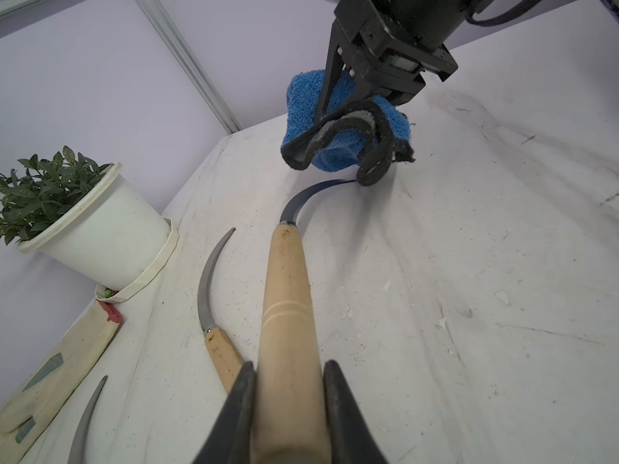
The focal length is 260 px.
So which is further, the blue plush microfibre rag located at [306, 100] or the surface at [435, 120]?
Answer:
surface at [435, 120]
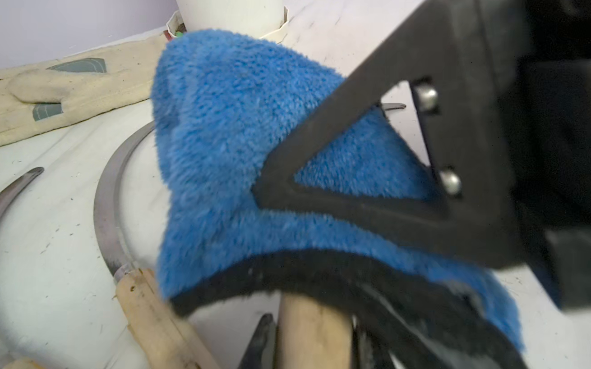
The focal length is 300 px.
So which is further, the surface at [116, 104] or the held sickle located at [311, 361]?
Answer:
surface at [116, 104]
